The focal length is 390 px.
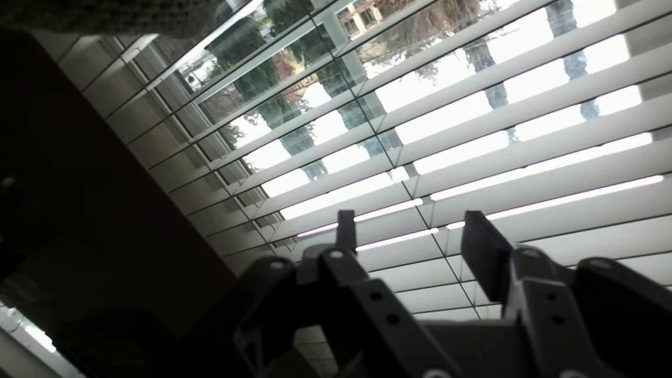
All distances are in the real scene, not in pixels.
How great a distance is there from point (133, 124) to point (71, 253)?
40.0cm

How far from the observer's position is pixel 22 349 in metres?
1.476

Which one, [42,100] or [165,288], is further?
[165,288]

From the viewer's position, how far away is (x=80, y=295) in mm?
852

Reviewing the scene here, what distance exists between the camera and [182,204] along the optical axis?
1.926ft

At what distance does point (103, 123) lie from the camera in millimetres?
518

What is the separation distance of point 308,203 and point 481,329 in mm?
459

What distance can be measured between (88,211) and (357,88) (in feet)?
1.682

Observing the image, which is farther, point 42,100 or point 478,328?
point 42,100

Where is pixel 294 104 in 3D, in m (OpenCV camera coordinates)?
(-0.053, -0.105, 0.470)

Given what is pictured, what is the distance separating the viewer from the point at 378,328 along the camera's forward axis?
8.4 centimetres

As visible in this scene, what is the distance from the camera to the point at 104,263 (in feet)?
2.413

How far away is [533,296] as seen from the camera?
3.77 inches

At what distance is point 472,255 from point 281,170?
396mm

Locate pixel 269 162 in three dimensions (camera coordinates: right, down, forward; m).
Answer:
(-0.093, -0.038, 0.525)

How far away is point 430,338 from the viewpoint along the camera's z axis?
0.078m

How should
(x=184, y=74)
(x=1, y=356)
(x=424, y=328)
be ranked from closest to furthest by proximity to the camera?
(x=424, y=328)
(x=184, y=74)
(x=1, y=356)

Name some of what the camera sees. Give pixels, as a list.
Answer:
- window blinds (446,157)
